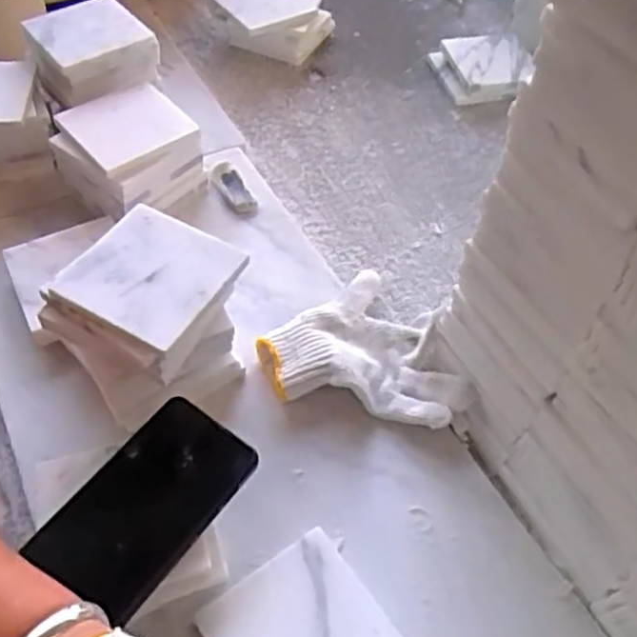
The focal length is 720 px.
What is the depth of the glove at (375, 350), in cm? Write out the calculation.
Edge pixels: (340, 293), (447, 426)
True size ≈ 14.1 cm
Size in pixels = √((447 − 340)² + (426 − 293)²) = 171 px
Depth = focal length × true size ÷ size in pixels = 720 × 14.1 ÷ 171 = 59.4 cm
